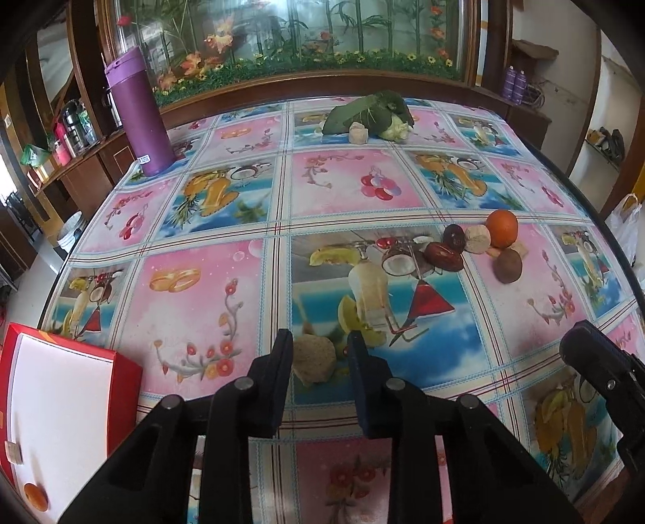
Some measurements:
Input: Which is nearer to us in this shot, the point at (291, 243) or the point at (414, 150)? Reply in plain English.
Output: The point at (291, 243) is closer.
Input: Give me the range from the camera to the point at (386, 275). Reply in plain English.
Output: Depth: 17.1 centimeters.
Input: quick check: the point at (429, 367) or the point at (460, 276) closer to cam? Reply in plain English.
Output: The closer one is the point at (429, 367).
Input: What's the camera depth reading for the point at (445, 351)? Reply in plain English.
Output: The camera is 13.4 centimeters from the point at (445, 351).
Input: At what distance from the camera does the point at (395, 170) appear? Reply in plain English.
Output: It's about 25.3 centimeters away.
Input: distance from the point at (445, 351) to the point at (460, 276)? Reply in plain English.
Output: About 6.2 centimeters, straight-line.
